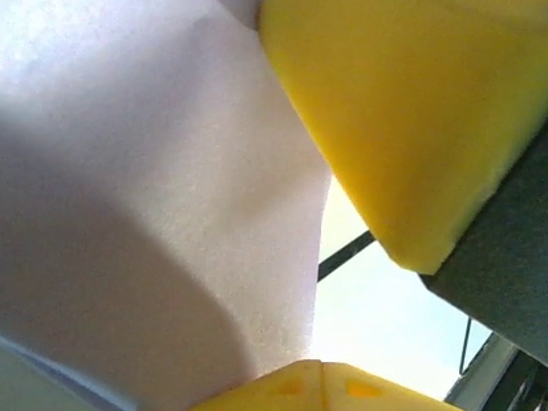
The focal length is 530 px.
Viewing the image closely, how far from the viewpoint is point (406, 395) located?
0.076 m

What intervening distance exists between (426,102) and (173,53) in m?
0.030

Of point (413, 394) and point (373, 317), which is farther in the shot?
point (373, 317)

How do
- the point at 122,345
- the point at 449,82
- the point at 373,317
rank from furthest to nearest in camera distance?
the point at 373,317, the point at 122,345, the point at 449,82

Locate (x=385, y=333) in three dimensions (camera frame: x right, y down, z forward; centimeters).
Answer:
(2.9, 3.3, 13.4)

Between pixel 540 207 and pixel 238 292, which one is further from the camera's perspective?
pixel 238 292

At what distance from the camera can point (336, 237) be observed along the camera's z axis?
101mm

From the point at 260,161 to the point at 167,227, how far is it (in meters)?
0.018

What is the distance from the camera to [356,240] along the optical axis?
0.107 m

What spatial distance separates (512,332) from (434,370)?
124 mm

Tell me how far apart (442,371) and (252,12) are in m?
0.158

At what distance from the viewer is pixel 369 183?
0.060 m

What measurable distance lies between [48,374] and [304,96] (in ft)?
0.145

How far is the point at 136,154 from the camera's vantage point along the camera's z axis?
0.061 m

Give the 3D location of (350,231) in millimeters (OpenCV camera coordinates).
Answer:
(15, 5, 104)

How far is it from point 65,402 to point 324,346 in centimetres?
5.9

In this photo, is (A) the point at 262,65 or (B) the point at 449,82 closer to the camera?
(B) the point at 449,82

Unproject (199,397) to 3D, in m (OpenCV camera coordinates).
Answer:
(-0.011, 0.030, 0.083)

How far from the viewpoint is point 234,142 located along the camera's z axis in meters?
0.072

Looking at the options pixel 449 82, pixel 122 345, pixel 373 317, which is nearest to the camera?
pixel 449 82

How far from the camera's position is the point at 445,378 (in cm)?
19.1

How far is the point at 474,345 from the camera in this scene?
8.23 inches

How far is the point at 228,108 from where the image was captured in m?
0.070
